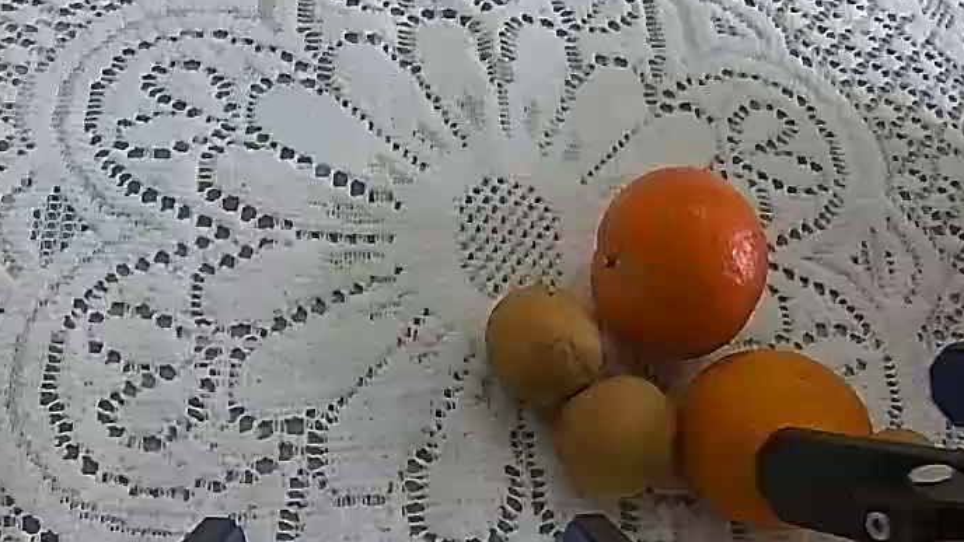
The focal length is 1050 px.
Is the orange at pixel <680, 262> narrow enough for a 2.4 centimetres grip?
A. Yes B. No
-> B
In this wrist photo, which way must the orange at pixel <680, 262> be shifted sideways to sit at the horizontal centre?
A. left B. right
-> A
